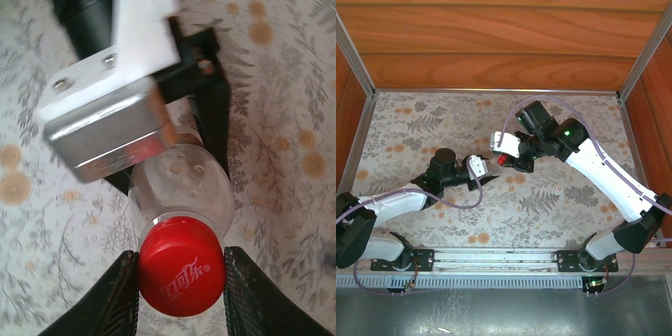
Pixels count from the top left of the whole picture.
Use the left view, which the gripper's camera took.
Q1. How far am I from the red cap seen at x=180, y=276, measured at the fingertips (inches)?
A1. 0.3 inches

